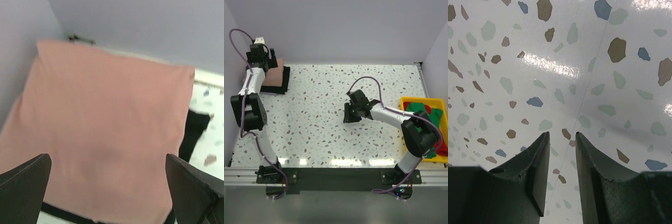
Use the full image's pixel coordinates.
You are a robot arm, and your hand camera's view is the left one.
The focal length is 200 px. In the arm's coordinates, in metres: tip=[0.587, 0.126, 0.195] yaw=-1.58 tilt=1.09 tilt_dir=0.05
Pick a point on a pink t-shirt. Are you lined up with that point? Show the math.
Pink t-shirt: at (104, 128)
Spot straight below the gripper: (119, 165)
Gap right in the image ≈ -0.018 m
Gap up in the image ≈ 0.047 m
Image right, in the arm's axes = (cos(yaw), sin(yaw)) = (cos(-1.58), sin(-1.58)) = (-0.009, -1.000)
Image up, in the arm's axes = (-sin(yaw), cos(yaw)) = (1.000, -0.009)
Move = gap right × image right + gap up × image up = -0.018 × (-0.009, -1.000) + 0.047 × (1.000, -0.009) = (0.047, 0.018) m
New position = tip + move = (0.587, 0.126) + (0.047, 0.018) = (0.634, 0.144) m
Distance to move = √(0.047² + 0.018²) = 0.050 m
Lined up (within 0.02 m)? 0.050 ≥ 0.02, so no
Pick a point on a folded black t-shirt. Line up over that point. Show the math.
Folded black t-shirt: at (194, 131)
Spot straight below the gripper: (119, 165)
Gap right in the image ≈ 0.103 m
Gap up in the image ≈ 0.048 m
Image right, in the arm's axes = (cos(yaw), sin(yaw)) = (cos(-1.58), sin(-1.58)) = (-0.009, -1.000)
Image up, in the arm's axes = (-sin(yaw), cos(yaw)) = (1.000, -0.009)
Move = gap right × image right + gap up × image up = 0.103 × (-0.009, -1.000) + 0.048 × (1.000, -0.009) = (0.047, -0.103) m
New position = tip + move = (0.587, 0.126) + (0.047, -0.103) = (0.634, 0.023) m
Distance to move = √(0.047² + (-0.103)²) = 0.113 m
Lined up already (within 0.02 m)? 0.113 ≥ 0.02, so no
